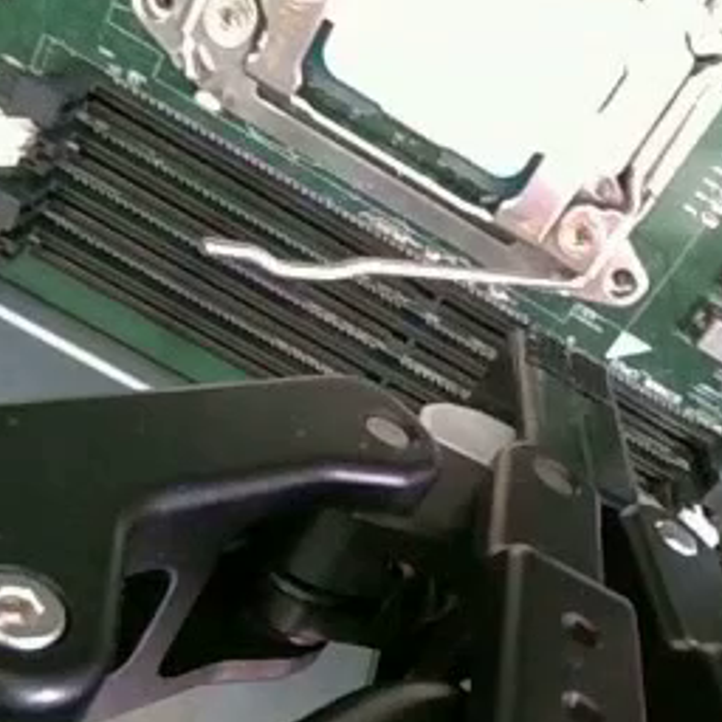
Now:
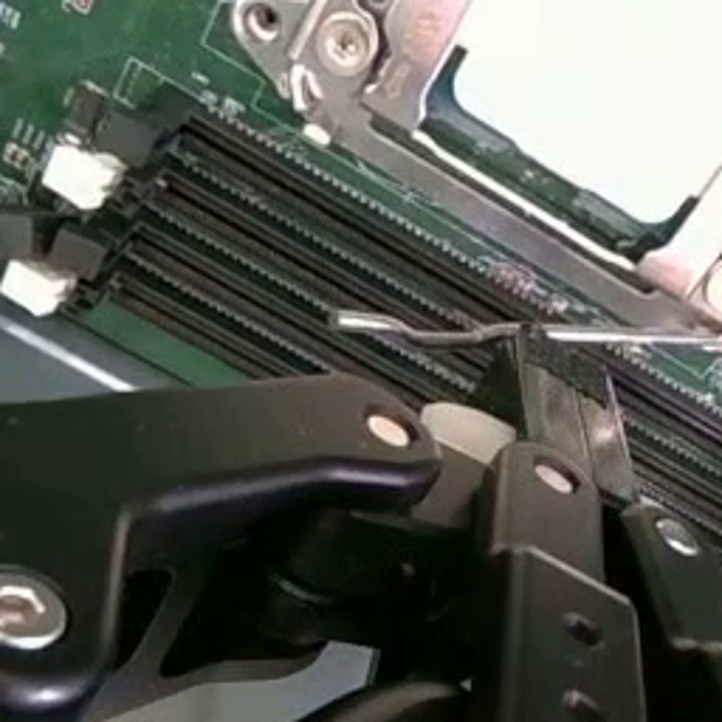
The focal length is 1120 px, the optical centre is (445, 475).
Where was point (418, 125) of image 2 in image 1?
[296, 91]
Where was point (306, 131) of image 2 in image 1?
[198, 98]
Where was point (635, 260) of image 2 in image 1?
[494, 212]
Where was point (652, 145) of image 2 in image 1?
[500, 107]
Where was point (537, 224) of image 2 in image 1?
[408, 182]
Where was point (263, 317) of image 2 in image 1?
[169, 269]
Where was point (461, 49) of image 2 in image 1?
[328, 22]
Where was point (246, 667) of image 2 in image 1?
on the gripper
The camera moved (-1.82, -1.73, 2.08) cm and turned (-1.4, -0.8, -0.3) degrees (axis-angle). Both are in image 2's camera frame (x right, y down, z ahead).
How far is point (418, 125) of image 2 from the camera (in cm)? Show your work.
Same point in image 1: (296, 91)
Lens distortion: small
Without the rotation = (296, 91) rotated by (1.4, 0.8, 0.3) degrees = (313, 60)
Parallax in x = 313 - 418 = -105 px
Pixels from centre = 313 - 445 = -132 px
Depth = (focal length × move right - pixels from centre × move ahead) / parallax = (1120 × (-1.82) - (-132) × 2.08) / (-105) = (-2038.4 - (-274.56)) / (-105) = -1763.84 / (-105) = 16.8 cm
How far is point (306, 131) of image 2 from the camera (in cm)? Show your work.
Same point in image 1: (198, 98)
Lens distortion: small
Without the rotation = (198, 98) rotated by (1.4, 0.8, 0.3) degrees = (214, 67)
Parallax in x = 214 - 306 = -92 px
Pixels from centre = 214 - 445 = -231 px
Depth = (focal length × move right - pixels from centre × move ahead) / parallax = (1120 × (-1.82) - (-231) × 2.08) / (-92) = (-2038.4 - (-480.48)) / (-92) = -1557.92 / (-92) = 16.9 cm
